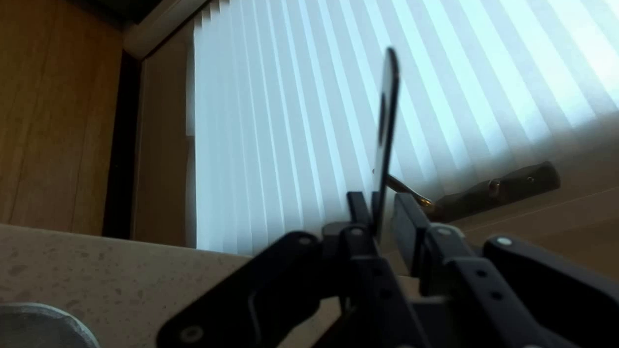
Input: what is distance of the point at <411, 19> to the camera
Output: 68.4 cm
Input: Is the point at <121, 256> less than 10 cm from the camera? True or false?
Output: false
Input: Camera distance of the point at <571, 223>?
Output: 38.9 cm
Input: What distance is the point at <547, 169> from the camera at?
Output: 48.7 cm
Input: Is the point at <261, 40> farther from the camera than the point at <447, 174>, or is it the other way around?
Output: the point at <261, 40>
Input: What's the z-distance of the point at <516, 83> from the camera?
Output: 53.5 cm
